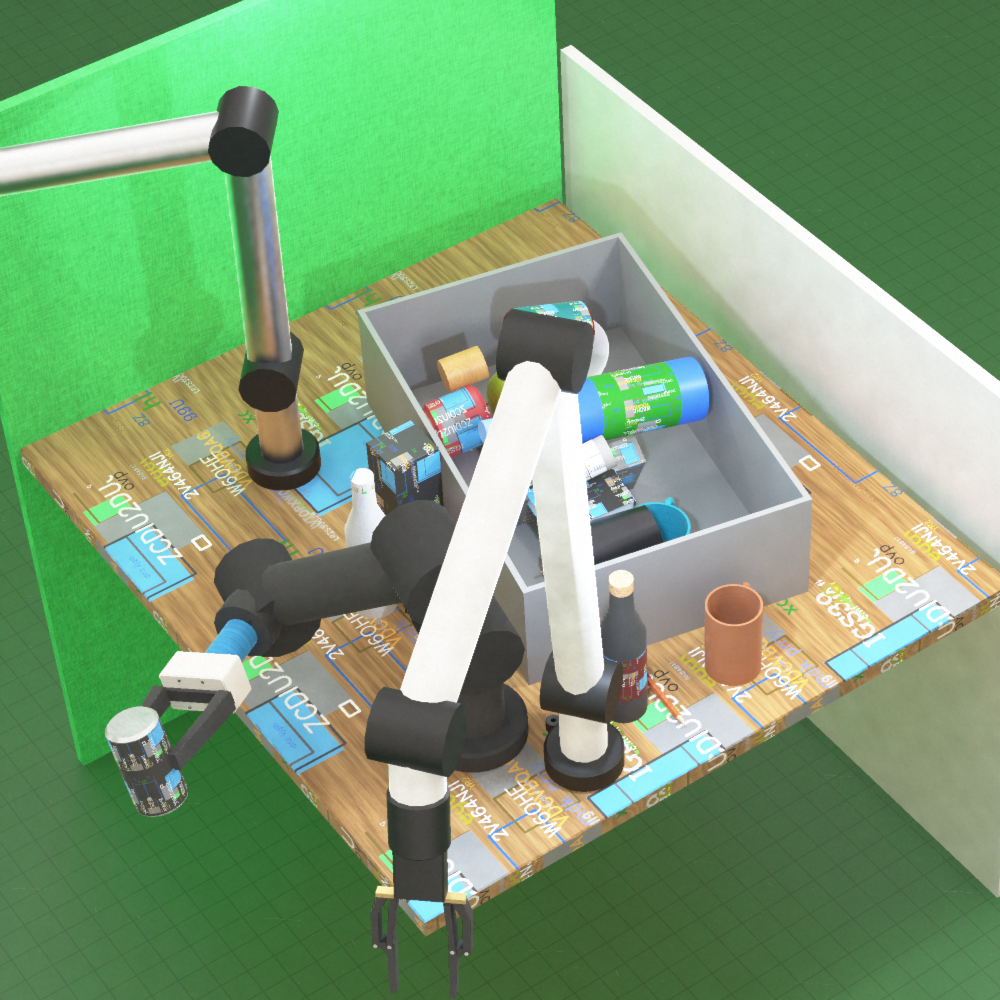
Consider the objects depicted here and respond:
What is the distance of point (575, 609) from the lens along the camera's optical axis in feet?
10.89

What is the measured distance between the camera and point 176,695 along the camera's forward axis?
11.482 feet

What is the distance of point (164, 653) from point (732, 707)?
117.2 centimetres

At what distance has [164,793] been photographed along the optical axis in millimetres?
3391

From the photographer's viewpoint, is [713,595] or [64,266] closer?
[713,595]

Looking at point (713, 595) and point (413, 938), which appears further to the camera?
point (413, 938)

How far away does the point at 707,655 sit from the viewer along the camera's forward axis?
12.015ft

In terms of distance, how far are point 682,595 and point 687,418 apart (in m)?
0.28

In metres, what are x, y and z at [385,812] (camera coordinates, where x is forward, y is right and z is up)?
(3.546, -0.142, -0.386)

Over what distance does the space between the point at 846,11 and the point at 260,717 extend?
2.77 metres

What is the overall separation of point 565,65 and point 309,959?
1.38 m

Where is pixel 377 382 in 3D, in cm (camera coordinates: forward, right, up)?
(399.0, -17.0, 16.3)

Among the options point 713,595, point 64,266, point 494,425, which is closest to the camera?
point 494,425

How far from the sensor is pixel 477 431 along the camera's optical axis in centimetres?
393.4

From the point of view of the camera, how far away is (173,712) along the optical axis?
4.58 metres

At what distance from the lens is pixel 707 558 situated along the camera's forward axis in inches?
144.13

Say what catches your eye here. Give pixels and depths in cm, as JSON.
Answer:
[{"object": "mug", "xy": [733, 634], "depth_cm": 360.3}, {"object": "pencil", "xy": [664, 699], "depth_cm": 364.6}]

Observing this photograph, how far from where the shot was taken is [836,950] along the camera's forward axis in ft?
13.77
